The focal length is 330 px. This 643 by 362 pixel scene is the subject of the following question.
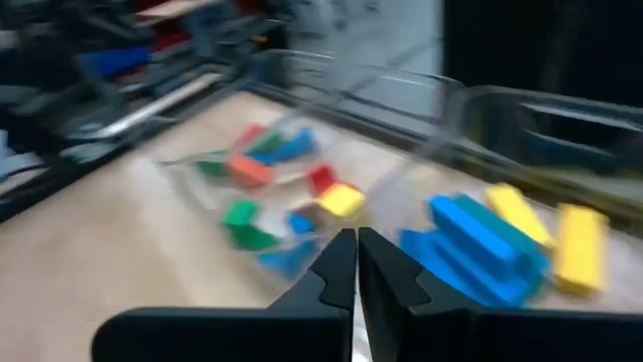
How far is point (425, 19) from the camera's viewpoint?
3085 mm

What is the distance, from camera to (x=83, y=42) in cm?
40.1

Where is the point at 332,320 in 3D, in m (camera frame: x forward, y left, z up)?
(0.036, -0.001, -0.015)

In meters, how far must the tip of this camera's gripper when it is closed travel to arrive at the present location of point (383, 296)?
0.038

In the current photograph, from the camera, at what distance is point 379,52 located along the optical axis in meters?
2.763

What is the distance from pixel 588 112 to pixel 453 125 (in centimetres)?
12.7

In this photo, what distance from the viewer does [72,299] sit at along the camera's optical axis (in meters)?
0.361

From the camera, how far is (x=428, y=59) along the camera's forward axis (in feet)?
8.130

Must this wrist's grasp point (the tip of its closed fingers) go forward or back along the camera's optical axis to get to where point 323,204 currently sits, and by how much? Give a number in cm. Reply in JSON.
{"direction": "forward", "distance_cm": 17.2}

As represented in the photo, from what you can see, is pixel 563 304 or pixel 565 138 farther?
pixel 565 138

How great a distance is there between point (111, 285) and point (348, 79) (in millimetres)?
374

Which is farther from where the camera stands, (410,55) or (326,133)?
(410,55)

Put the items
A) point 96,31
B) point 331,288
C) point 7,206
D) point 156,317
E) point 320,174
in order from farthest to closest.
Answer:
point 7,206 → point 96,31 → point 320,174 → point 331,288 → point 156,317

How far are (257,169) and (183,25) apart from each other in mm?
3371

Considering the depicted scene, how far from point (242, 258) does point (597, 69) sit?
1.359m

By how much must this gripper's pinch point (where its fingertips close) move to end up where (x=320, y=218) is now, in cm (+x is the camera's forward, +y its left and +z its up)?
(17.9, 1.3, -1.4)

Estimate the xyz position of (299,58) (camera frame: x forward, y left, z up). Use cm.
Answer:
(49.1, 3.5, 18.5)

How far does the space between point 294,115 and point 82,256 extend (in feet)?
1.180

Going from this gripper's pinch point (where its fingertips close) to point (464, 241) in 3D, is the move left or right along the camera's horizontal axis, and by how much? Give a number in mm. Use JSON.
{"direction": "right", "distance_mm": 93}

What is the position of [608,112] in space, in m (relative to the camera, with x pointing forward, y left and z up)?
(0.228, -0.200, 0.049)

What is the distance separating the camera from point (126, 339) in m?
0.037

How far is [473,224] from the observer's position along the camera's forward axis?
0.775ft

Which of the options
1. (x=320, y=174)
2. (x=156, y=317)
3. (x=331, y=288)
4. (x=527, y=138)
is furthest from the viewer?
(x=320, y=174)

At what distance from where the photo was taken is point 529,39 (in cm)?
116.7

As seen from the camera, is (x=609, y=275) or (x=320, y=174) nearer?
(x=609, y=275)

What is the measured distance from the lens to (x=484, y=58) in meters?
1.312

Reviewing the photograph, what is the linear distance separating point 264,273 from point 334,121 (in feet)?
0.860
